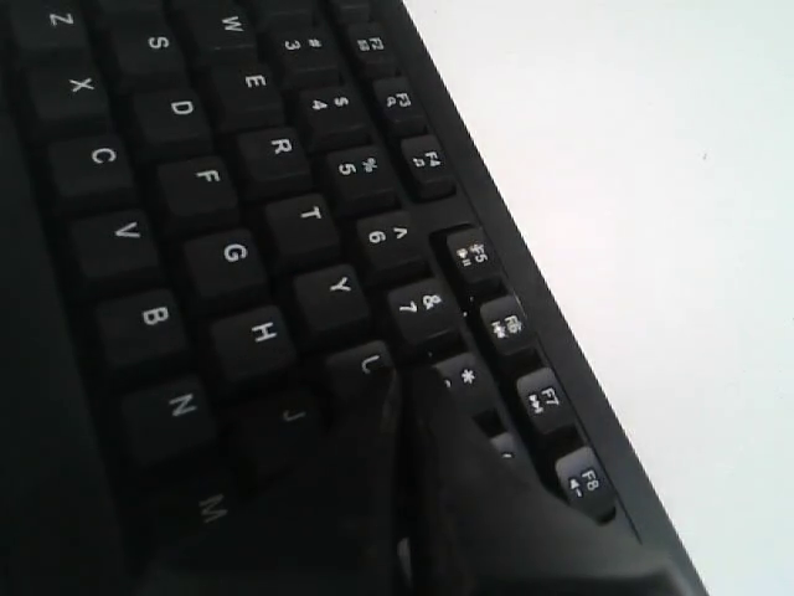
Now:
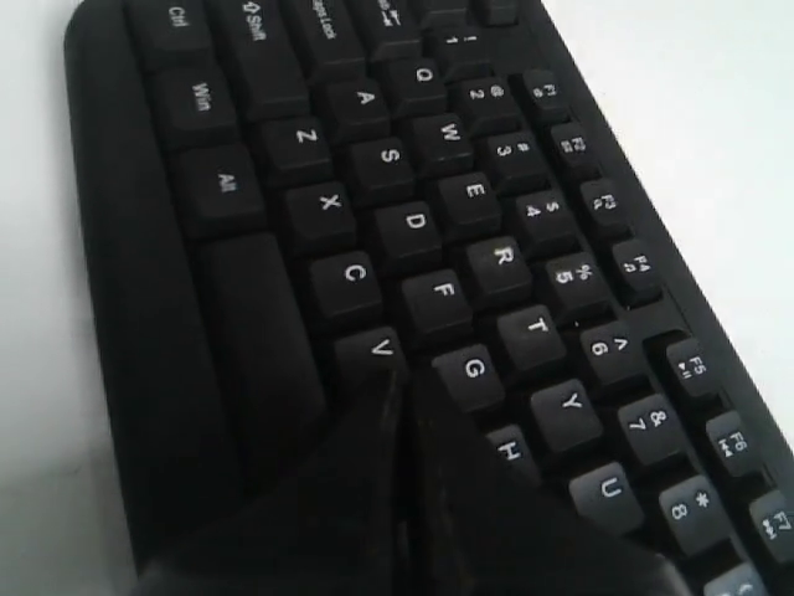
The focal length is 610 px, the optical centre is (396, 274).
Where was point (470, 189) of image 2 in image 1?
[250, 81]
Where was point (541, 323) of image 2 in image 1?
[315, 212]
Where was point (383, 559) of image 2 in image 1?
on the gripper
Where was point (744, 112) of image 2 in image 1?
[582, 35]
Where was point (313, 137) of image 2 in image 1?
[70, 22]
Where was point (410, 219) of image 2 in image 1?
[176, 107]
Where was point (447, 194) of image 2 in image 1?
[222, 84]
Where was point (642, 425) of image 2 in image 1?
[412, 308]
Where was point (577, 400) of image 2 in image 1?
[346, 285]
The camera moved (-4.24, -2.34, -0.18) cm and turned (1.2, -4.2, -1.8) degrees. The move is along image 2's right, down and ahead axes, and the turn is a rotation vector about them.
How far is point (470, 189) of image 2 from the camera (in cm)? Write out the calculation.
Match in image 1: (250, 81)
Lens distortion: small
With the camera's turn undone = (250, 81) rotated by (-1.2, 4.2, 1.8) degrees = (303, 94)
Disparity in x = 303 - 470 = -167 px
Pixels from centre = 303 - 396 = -93 px
Depth = (focal length · move right - pixels from centre · move ahead) / disparity = (610 · (-4.24) - (-93) · (-0.18)) / (-167) = (-2586.4 - 16.74) / (-167) = -2603.14 / (-167) = 15.6 cm
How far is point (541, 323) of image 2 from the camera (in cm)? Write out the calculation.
Match in image 1: (315, 212)
Lens distortion: small
With the camera's turn undone = (315, 212) rotated by (-1.2, 4.2, 1.8) degrees = (362, 223)
Disparity in x = 362 - 541 = -179 px
Pixels from centre = 362 - 396 = -34 px
Depth = (focal length · move right - pixels from centre · move ahead) / disparity = (610 · (-4.24) - (-34) · (-0.18)) / (-179) = (-2586.4 - 6.12) / (-179) = -2592.52 / (-179) = 14.5 cm
